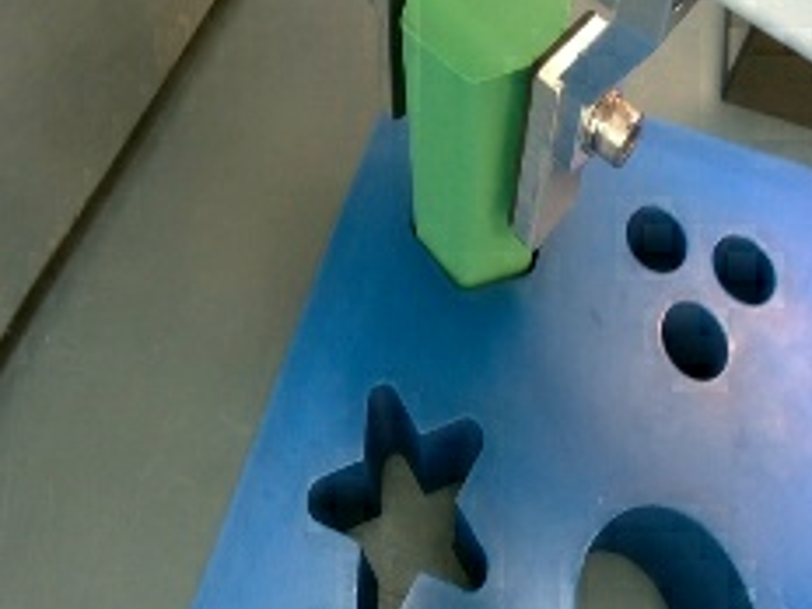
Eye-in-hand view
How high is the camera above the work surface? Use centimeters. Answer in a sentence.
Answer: It's 19.0 cm up.
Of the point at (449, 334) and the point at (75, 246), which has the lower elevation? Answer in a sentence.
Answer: It's the point at (75, 246).
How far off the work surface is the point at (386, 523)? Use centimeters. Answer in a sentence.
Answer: It's 0.0 cm up.
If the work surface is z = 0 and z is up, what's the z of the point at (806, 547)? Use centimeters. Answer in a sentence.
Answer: Its height is 4.9 cm.
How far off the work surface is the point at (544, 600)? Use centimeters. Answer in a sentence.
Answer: Its height is 4.9 cm.
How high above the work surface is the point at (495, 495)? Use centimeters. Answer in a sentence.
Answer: Its height is 4.9 cm.
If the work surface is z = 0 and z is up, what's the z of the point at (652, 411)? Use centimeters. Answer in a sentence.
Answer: It's 4.9 cm up.
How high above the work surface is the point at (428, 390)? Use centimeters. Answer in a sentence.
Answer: Its height is 4.9 cm.
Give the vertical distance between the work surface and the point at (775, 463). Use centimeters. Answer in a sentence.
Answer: Its height is 4.9 cm.
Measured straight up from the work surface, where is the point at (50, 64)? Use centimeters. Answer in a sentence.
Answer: Its height is 3.4 cm.
